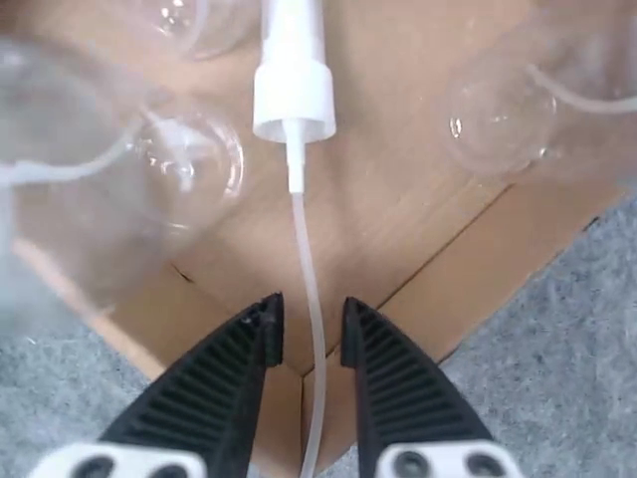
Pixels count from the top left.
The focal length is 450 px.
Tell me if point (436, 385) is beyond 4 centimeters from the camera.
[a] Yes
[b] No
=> a
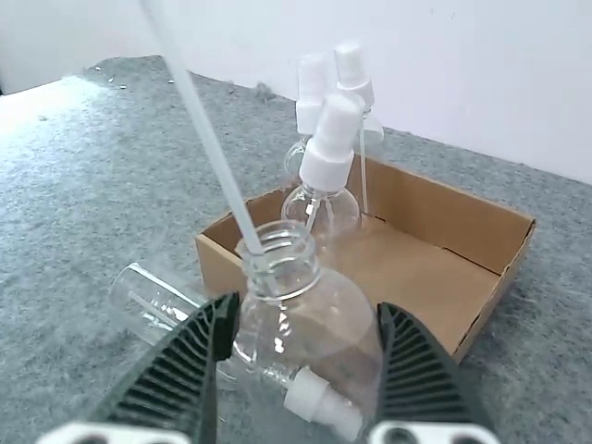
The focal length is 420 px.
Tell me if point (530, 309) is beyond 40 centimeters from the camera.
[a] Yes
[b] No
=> b
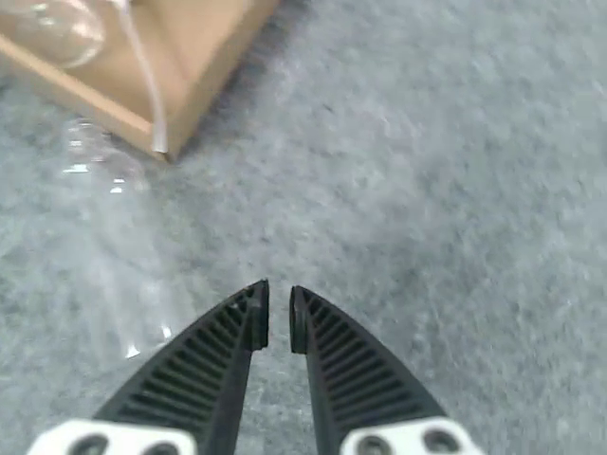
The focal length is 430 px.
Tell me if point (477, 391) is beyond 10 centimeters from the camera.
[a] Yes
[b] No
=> a
